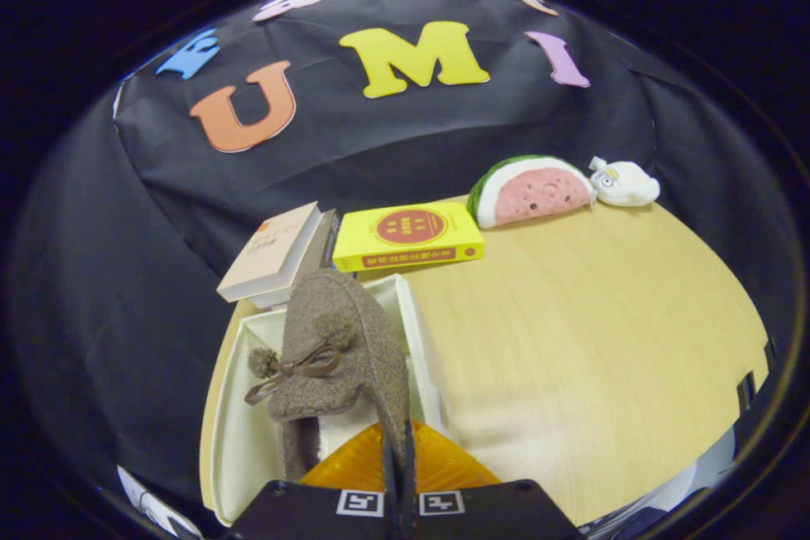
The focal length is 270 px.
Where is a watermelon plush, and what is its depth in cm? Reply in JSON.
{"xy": [531, 187], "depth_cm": 43.6}
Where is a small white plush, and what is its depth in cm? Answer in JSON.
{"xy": [609, 180], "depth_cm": 43.5}
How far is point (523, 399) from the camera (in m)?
0.265
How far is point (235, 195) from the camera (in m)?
0.624
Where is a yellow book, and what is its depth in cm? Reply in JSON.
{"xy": [410, 234], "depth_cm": 46.5}
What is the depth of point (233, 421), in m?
0.180
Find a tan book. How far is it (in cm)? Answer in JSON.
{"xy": [262, 270], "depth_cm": 40.0}
